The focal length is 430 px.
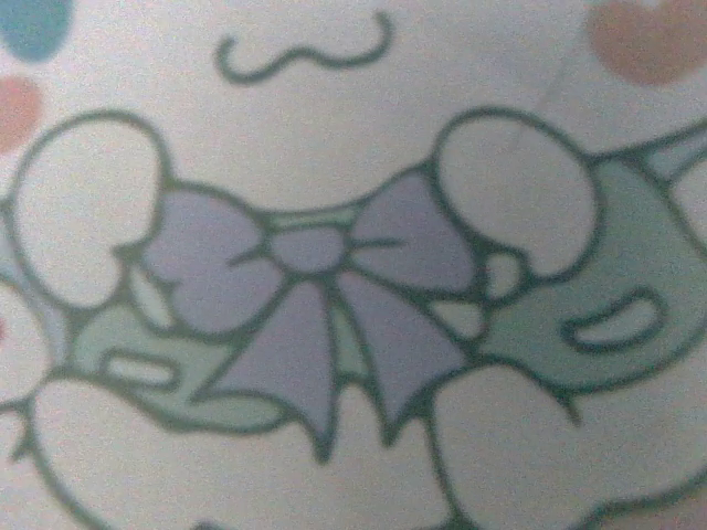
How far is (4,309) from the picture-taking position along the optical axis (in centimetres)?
10.2
